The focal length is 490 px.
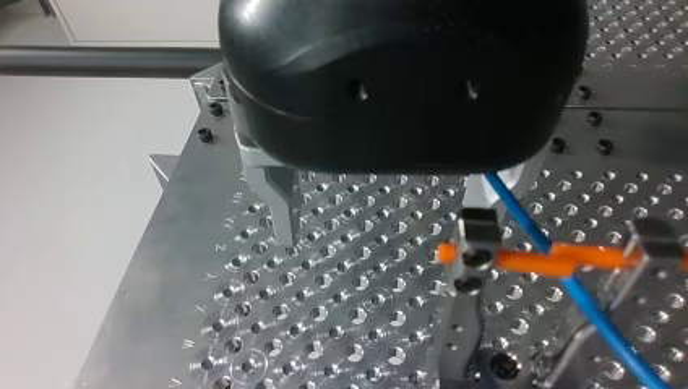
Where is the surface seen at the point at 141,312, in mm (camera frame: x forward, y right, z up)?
(259, -109, -54)

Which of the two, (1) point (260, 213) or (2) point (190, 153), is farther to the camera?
(2) point (190, 153)

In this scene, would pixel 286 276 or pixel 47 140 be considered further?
pixel 47 140

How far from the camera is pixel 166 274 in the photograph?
0.899 ft

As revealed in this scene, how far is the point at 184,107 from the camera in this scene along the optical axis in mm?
1513

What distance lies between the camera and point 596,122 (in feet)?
1.121

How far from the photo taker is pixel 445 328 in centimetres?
8.9

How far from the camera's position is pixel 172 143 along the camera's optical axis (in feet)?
4.645

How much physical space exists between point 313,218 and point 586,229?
0.518 ft

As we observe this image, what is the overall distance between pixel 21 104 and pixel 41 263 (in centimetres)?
67.4

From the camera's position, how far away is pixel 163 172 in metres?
0.356

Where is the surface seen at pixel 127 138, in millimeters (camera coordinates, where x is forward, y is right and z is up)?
(1444, -648, 208)

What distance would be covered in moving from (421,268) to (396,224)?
34mm

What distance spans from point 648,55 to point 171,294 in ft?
1.307

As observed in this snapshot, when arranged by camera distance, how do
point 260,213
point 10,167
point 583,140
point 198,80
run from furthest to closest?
1. point 10,167
2. point 198,80
3. point 583,140
4. point 260,213

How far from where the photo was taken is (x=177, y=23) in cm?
164.1

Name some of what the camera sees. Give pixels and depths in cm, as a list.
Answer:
- orange rod (559, 263): 7.4 cm

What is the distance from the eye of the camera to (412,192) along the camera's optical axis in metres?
0.309
